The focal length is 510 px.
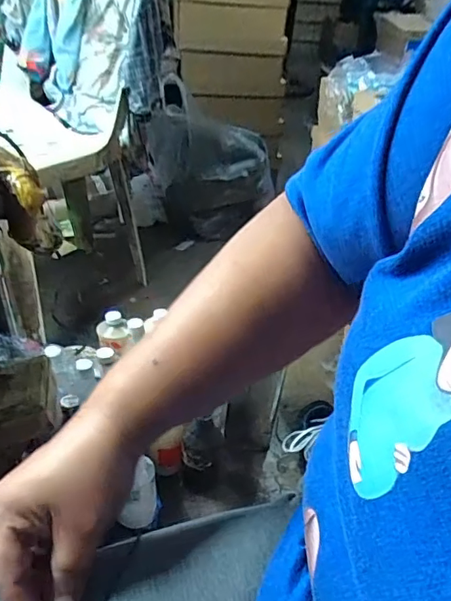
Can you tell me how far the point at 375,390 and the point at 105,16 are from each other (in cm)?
121.7

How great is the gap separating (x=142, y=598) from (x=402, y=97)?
29.4 cm

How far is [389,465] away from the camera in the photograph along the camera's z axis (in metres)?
0.162

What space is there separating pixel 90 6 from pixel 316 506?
124.8 centimetres

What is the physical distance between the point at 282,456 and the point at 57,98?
963 millimetres

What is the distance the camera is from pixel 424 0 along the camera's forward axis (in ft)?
7.818

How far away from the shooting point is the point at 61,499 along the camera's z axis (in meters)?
0.258

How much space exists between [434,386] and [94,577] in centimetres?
23.7

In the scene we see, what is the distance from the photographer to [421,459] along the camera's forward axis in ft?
0.503

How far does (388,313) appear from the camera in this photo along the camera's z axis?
0.196 metres

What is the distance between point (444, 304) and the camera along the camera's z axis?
0.174m

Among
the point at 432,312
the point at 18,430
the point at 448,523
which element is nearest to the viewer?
the point at 448,523

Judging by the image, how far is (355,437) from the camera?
18.4 centimetres

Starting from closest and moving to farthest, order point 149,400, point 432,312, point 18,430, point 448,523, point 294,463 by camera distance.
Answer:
point 448,523, point 432,312, point 149,400, point 18,430, point 294,463

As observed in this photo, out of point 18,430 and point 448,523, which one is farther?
point 18,430

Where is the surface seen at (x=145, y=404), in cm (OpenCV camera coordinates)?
(-4.7, 6.5, 29.0)

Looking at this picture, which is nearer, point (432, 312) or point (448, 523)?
point (448, 523)

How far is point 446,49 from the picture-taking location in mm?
234

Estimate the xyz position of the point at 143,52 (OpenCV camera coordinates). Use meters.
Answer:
(-0.160, -0.455, 1.134)

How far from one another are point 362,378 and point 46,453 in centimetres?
18.8

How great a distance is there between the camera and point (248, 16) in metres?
1.795

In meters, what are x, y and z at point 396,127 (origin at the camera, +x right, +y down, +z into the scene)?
(0.080, -0.074, 0.259)

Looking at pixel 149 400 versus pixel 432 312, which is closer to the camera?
pixel 432 312
